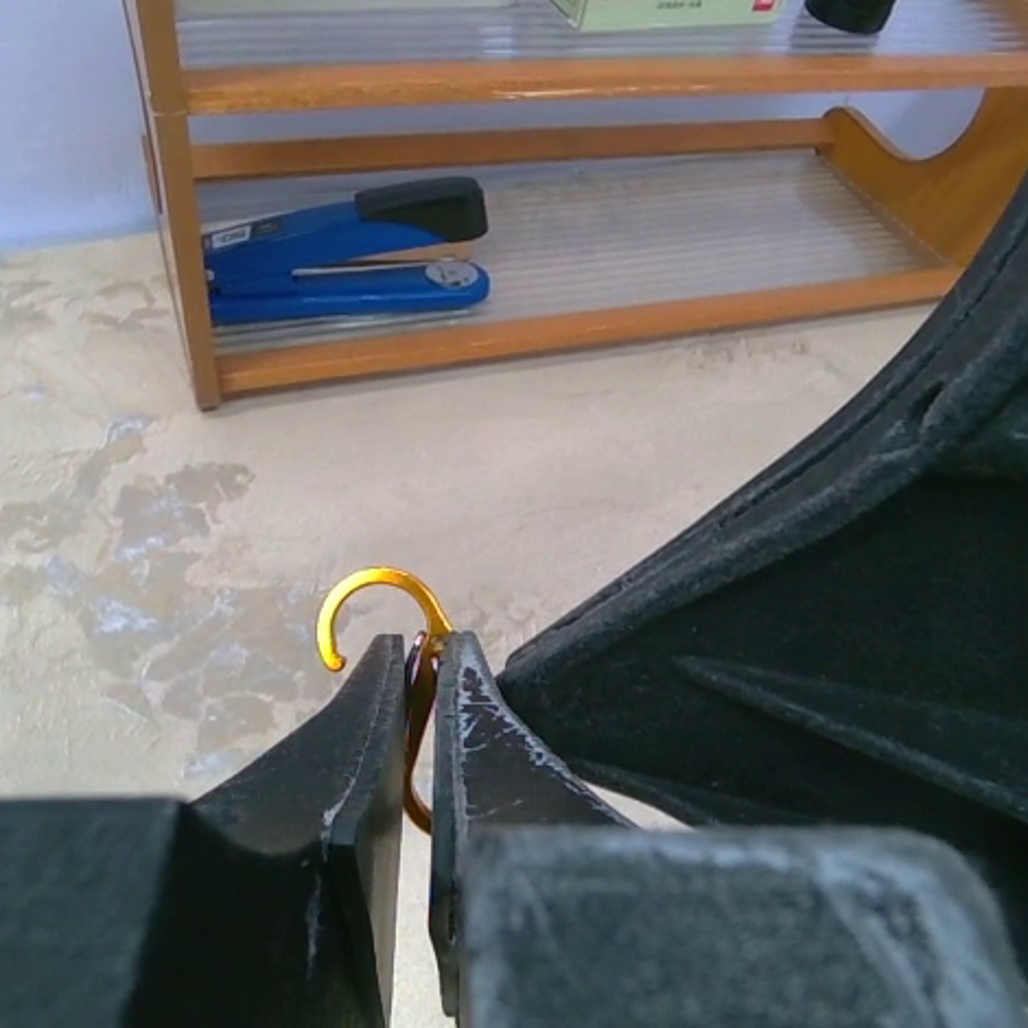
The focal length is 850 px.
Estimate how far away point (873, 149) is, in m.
0.59
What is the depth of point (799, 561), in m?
0.10
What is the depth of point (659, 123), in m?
0.58
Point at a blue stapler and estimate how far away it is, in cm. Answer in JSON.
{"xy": [291, 263], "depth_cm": 42.2}
